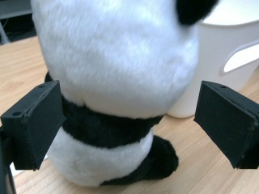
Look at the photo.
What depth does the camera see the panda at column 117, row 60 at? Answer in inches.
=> About 3.6 inches
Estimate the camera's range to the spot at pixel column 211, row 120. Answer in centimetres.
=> About 9.2 centimetres
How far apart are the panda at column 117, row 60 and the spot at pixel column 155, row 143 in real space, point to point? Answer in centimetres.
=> About 12.6 centimetres
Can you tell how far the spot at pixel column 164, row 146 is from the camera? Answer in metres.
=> About 0.192 metres
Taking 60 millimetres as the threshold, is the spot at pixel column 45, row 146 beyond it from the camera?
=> Yes
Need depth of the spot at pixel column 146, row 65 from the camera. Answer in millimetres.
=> About 93 millimetres
